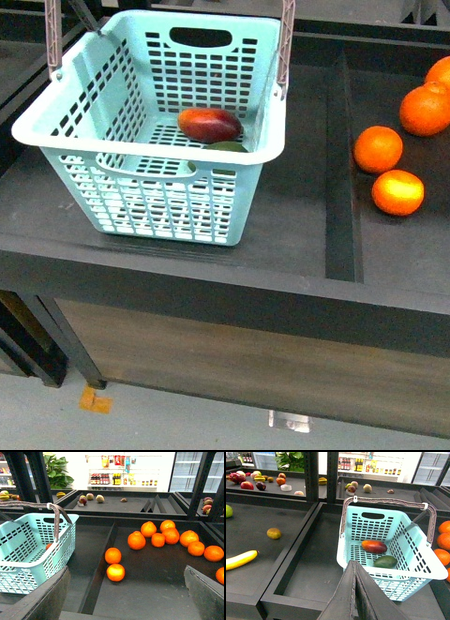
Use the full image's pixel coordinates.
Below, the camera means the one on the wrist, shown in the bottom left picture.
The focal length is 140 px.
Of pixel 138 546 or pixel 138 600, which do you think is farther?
pixel 138 546

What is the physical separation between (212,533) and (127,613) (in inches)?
25.81

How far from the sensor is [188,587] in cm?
9.4

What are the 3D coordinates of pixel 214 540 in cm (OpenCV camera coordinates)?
(54.1, 1.8, 73.3)

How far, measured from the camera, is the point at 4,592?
1.604 feet

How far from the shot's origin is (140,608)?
48.7cm

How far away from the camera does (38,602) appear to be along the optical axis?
67mm

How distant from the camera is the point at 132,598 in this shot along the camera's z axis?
1.719 ft

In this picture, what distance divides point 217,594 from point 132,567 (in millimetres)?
606

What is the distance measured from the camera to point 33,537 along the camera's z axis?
728mm

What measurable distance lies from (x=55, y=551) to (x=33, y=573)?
10.4 cm

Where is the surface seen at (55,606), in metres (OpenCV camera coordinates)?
(-0.033, 0.040, 0.080)

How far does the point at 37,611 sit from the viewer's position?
2.61 inches

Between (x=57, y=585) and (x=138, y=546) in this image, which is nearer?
(x=57, y=585)

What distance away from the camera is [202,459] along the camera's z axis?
0.774 metres

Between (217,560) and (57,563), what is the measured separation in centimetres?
71.1

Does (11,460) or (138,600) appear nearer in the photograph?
(138,600)
